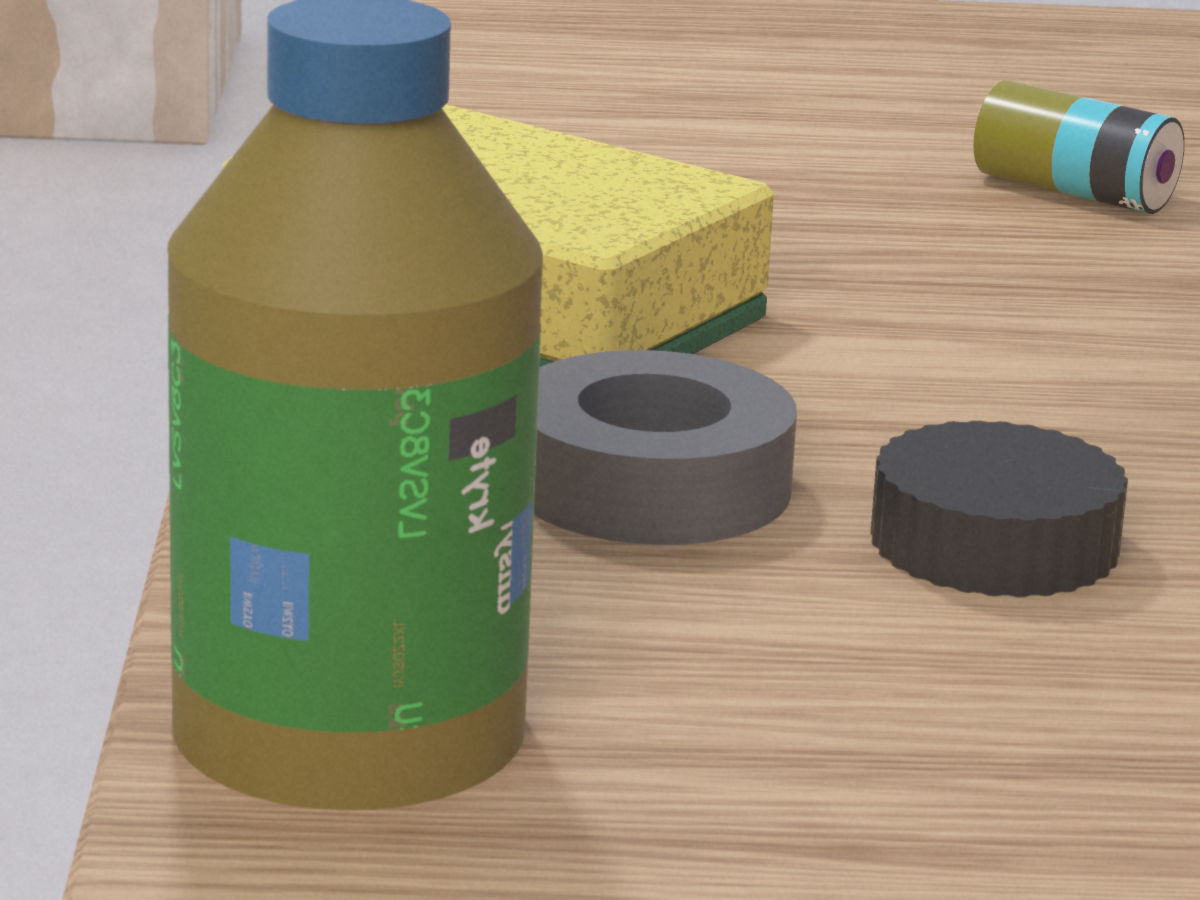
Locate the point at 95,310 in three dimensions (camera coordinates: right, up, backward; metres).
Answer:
(-0.405, 0.112, -2.661)

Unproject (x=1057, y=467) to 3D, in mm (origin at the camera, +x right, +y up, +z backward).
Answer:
(93, -4, -672)

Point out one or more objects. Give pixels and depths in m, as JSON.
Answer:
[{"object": "battery", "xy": [1079, 146], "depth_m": 0.870}]

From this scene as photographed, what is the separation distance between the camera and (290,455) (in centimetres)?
54.0

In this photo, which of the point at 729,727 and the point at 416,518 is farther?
the point at 729,727

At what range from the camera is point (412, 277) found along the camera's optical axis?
53.2 centimetres

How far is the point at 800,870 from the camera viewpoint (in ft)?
1.811

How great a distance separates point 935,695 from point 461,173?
0.142m

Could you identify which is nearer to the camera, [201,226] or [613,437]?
[201,226]

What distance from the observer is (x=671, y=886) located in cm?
54.6

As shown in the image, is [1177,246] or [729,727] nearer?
[729,727]

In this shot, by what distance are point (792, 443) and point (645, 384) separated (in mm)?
38

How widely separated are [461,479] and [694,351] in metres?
0.225

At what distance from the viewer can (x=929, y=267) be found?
0.830 m

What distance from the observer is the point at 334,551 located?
54.5cm

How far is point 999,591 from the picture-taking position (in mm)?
653

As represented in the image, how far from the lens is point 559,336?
73.8 centimetres

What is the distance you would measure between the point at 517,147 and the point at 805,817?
271 mm
